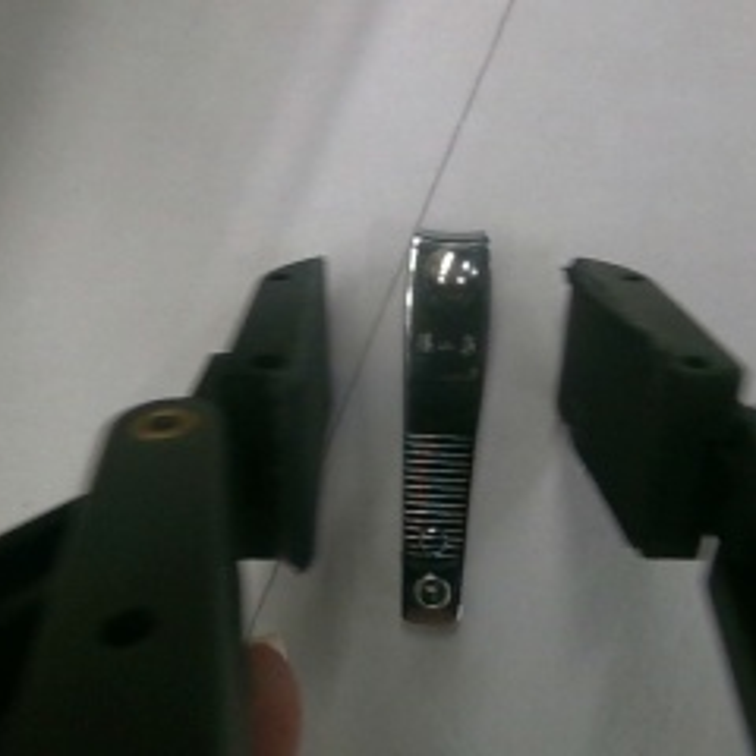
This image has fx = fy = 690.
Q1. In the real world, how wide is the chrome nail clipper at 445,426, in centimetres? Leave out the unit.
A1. 1.1

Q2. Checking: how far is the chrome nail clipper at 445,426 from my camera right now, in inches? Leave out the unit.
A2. 4.0

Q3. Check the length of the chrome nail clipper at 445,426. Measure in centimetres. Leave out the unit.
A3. 5.9

